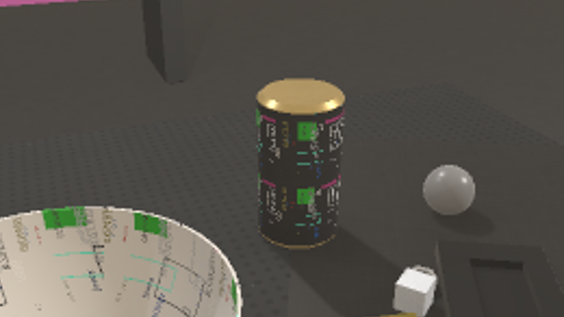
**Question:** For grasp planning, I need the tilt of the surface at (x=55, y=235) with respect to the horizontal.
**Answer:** 80 degrees.

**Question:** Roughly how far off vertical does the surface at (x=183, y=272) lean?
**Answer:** 17 degrees.

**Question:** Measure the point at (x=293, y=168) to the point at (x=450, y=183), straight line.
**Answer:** 14.5cm.

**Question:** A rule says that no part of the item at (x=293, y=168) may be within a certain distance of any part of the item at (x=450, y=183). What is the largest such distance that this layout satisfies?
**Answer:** 8.0cm.

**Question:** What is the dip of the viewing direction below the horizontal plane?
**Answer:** 26 degrees.

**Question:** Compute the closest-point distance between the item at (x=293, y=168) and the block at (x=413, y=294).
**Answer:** 7.8cm.

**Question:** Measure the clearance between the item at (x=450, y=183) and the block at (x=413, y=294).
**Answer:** 10.6cm.

